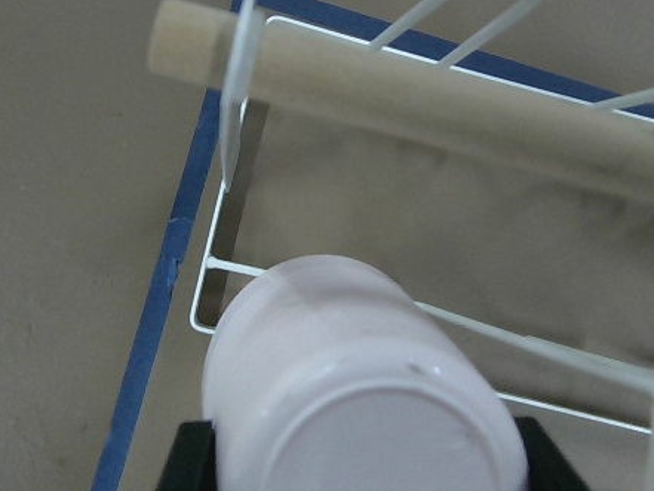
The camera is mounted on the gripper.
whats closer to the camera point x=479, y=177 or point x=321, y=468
Point x=321, y=468.

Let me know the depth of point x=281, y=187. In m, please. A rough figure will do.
0.29m.

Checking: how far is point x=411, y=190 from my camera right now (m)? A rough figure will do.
0.29m.

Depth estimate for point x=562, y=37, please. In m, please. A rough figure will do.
0.30m.

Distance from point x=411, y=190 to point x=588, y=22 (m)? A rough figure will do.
0.11m.

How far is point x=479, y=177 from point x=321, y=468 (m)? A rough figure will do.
0.20m.

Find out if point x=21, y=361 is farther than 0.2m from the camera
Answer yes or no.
Yes.

